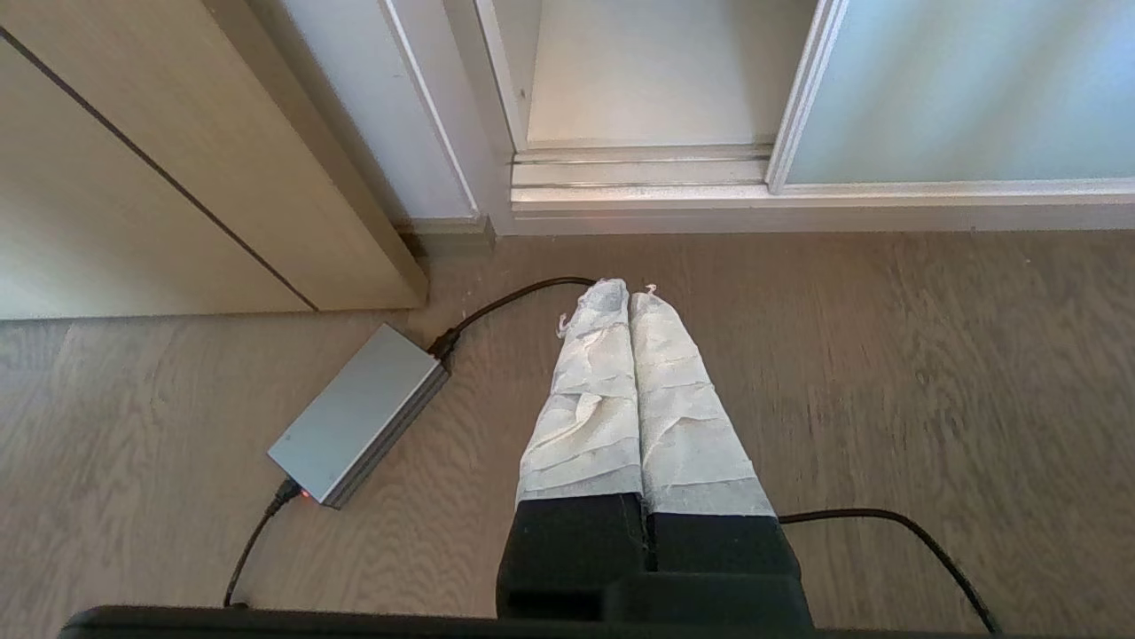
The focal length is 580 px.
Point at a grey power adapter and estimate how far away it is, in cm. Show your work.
Location: (348, 427)
Opposite edges: (299, 484), (417, 346)
Span in the image = √((417 − 299)² + (484 − 346)²) = 182 px
Actual span ≈ 20.6 cm
Depth = focal length × actual span / span in the image = 580 × 20.6 / 182 = 65.6 cm
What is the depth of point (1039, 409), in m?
0.692
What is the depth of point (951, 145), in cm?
68.0
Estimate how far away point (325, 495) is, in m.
0.649
